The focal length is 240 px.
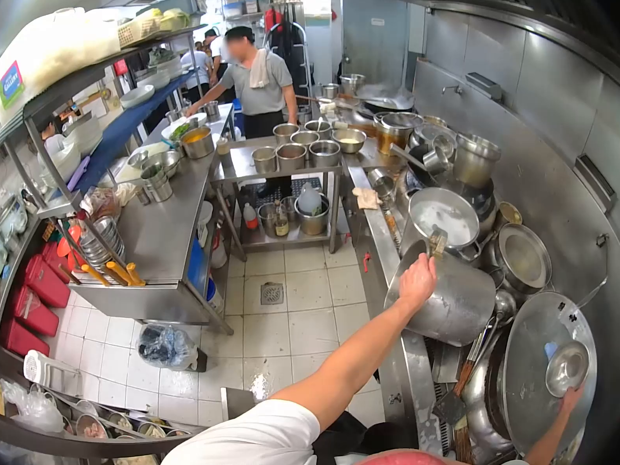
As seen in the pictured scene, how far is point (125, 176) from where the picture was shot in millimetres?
1142

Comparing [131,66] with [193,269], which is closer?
[193,269]

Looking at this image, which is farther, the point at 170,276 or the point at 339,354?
the point at 170,276

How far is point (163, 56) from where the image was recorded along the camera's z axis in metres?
1.123

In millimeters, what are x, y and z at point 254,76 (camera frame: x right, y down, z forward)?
(-365, -1064, 1375)

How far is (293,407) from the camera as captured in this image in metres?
0.214

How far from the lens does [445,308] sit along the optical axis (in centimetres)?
50.6

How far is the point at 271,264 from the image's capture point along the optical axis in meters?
1.767

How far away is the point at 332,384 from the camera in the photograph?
26.3cm

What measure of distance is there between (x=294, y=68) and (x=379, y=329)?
110.31 inches

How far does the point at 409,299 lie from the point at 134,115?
1269mm

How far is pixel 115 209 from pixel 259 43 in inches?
171.41

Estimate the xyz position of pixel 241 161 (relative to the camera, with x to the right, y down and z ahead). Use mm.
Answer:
(-937, -974, 3152)

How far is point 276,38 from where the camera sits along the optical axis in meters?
2.078

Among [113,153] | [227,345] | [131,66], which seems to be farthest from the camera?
[131,66]

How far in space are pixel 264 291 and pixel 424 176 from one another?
1269 mm

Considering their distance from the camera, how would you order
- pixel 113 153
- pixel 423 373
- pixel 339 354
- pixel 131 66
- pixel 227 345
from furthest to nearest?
pixel 131 66
pixel 227 345
pixel 113 153
pixel 423 373
pixel 339 354

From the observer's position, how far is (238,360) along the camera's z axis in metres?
1.342

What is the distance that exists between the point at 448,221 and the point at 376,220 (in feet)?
0.991

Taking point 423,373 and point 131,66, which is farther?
point 131,66

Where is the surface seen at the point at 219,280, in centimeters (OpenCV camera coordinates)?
(-59.5, 32.2, 151.4)

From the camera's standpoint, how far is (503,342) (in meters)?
0.532

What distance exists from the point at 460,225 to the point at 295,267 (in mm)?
1241
